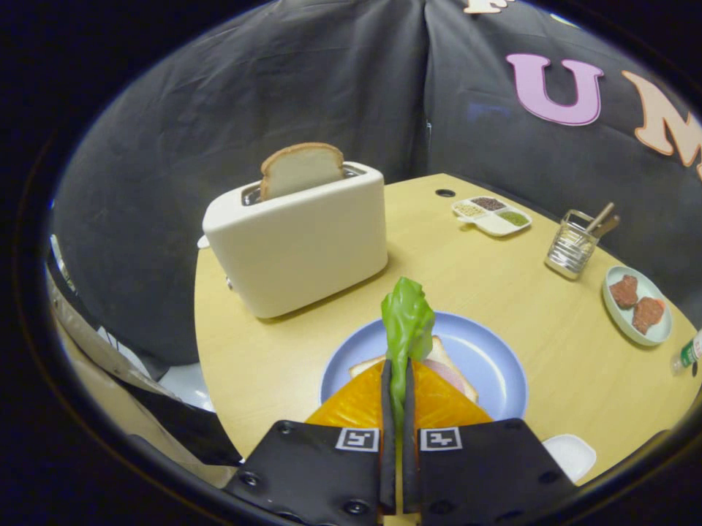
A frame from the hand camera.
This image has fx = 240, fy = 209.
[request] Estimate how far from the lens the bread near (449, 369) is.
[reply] 19.2 cm
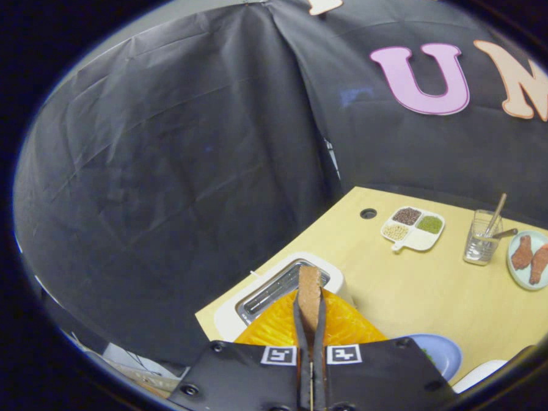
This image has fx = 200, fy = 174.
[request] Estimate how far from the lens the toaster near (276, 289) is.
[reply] 27.7 cm
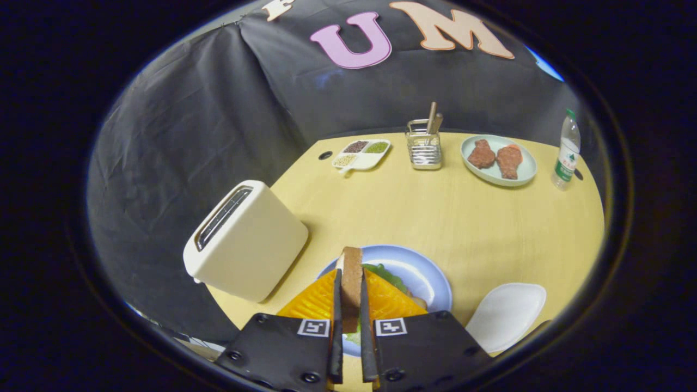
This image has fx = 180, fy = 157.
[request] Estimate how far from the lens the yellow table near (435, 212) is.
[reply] 30.7 cm
